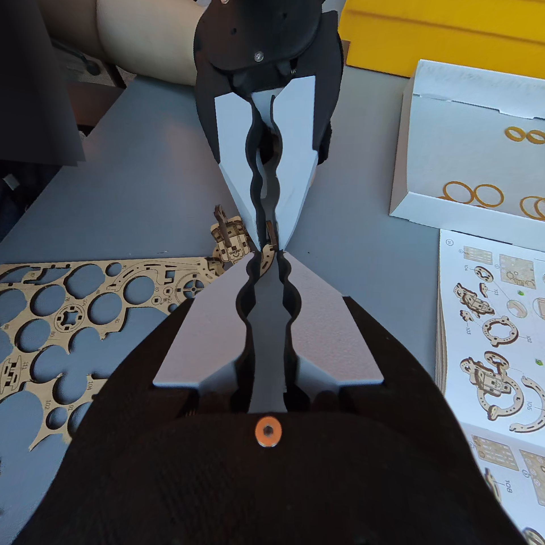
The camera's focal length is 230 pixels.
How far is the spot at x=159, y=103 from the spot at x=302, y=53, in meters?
Roughly 0.217 m.

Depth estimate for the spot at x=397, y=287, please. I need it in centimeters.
Roughly 19.3 cm.

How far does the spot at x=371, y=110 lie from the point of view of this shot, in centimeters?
Roughly 26.8 cm.

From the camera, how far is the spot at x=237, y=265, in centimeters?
Roughly 11.6 cm.

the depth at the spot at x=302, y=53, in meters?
Roughly 0.131 m.

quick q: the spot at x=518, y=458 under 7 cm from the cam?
No.

